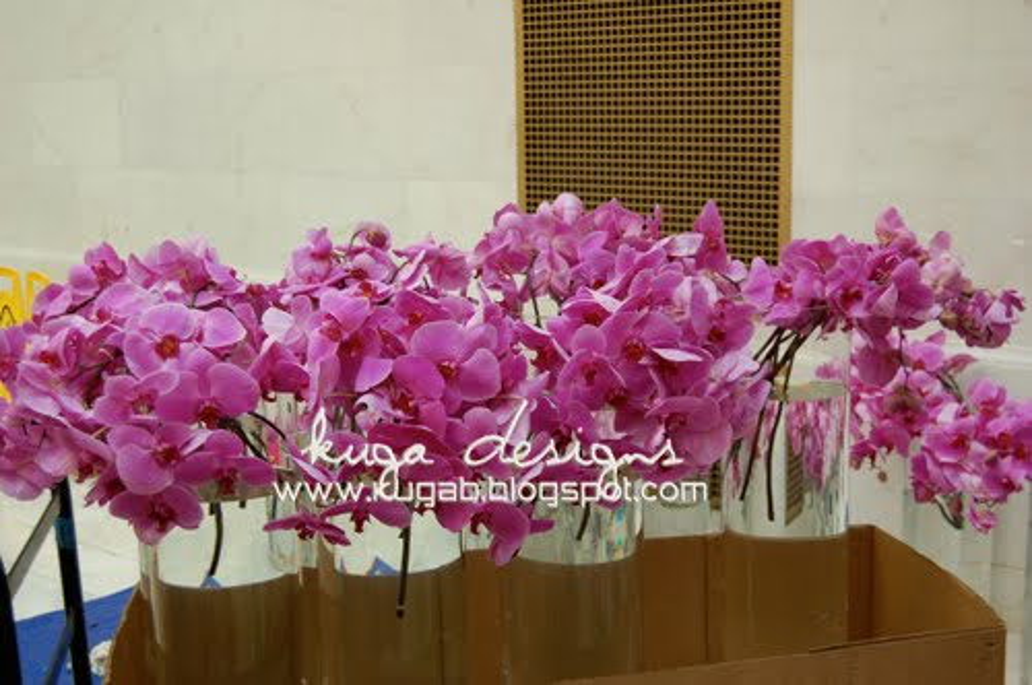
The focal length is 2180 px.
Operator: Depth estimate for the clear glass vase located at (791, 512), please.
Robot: The clear glass vase located at (791, 512) sits 208.4 cm from the camera.
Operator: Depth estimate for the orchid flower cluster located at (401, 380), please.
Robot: The orchid flower cluster located at (401, 380) sits 183.0 cm from the camera.
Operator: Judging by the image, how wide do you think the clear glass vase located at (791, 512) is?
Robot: A gripper closing on the clear glass vase located at (791, 512) needs an opening of about 12.0 cm.
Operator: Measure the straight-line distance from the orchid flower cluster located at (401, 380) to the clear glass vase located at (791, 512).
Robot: A string stretched from the orchid flower cluster located at (401, 380) to the clear glass vase located at (791, 512) would measure 45.9 cm.
